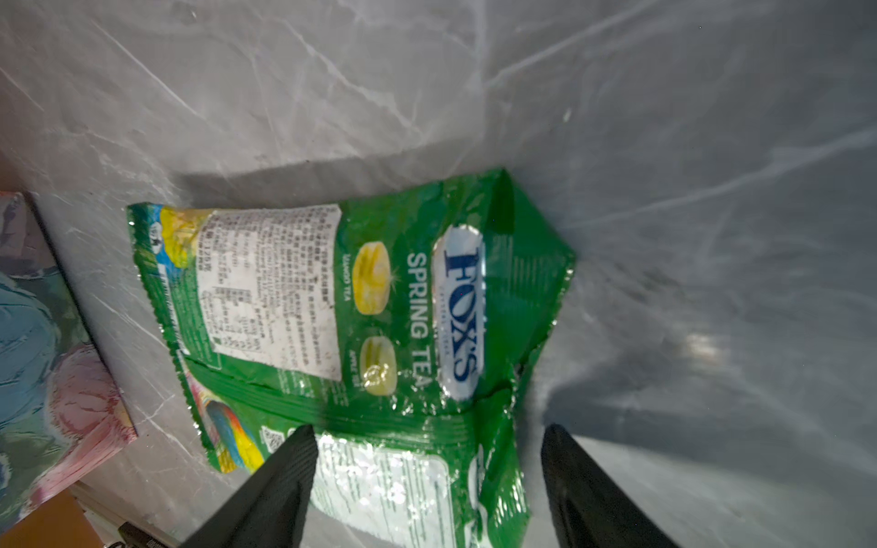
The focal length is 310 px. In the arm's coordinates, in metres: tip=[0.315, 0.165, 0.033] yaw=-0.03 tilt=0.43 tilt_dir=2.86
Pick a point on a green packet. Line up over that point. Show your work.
Green packet: at (363, 318)
Going straight down, the gripper lands at: (430, 443)
Error right in the picture ≈ -0.018 m
Error up in the picture ≈ 0.038 m
Picture right, in the arm's axes = (cos(yaw), sin(yaw)) = (cos(-0.03), sin(-0.03)) = (1.000, -0.030)
Picture up, in the arm's axes = (-sin(yaw), cos(yaw)) = (0.030, 1.000)
Move = error right * picture right + error up * picture up = -0.018 * (1.000, -0.030) + 0.038 * (0.030, 1.000) = (-0.017, 0.039) m
Goal = tip + move = (0.315, 0.165) + (-0.017, 0.039) = (0.298, 0.204) m
Length of the move = sqrt((-0.017)^2 + 0.039^2) = 0.043 m
Lined up already (within 0.02 m)? 0.043 >= 0.02, so no
